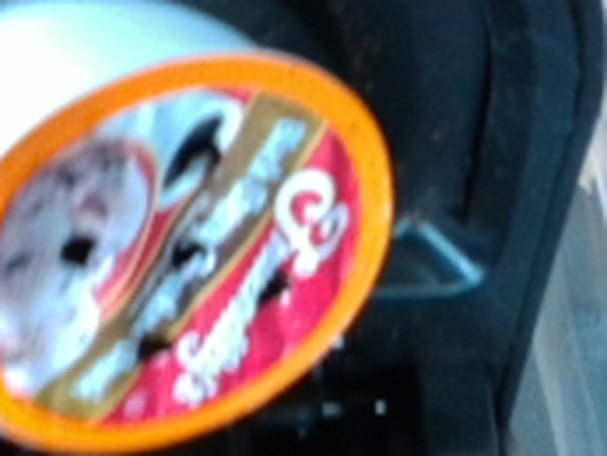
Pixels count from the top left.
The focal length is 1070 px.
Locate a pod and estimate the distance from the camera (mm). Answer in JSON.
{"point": [156, 243], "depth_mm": 111}
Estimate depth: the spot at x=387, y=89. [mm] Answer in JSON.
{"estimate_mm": 135}
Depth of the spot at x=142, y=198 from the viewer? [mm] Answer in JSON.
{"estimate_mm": 107}
